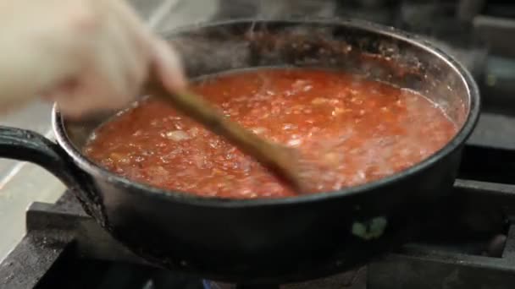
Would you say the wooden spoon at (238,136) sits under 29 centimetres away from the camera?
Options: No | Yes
No
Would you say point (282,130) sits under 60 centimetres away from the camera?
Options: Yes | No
No
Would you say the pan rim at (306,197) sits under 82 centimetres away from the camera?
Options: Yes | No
Yes
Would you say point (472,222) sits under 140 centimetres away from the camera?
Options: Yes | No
Yes
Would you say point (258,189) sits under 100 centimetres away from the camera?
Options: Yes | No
Yes
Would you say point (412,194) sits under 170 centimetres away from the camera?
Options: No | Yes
Yes
